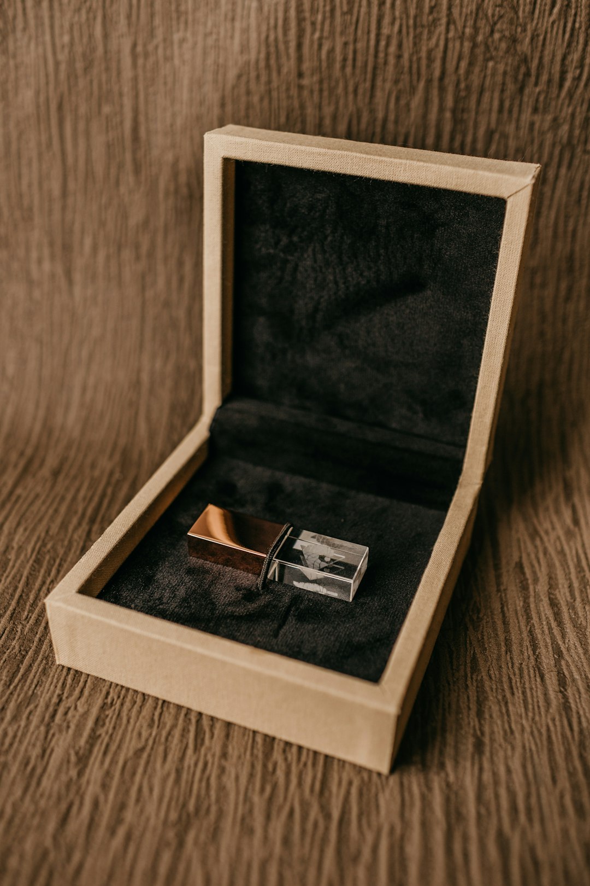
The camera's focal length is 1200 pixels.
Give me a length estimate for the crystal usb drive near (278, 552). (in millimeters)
55

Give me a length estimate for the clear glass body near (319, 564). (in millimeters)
28

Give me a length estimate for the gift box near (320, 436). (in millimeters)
191

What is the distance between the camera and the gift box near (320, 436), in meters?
0.42

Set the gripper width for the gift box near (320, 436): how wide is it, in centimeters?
9

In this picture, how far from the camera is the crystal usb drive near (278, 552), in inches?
15

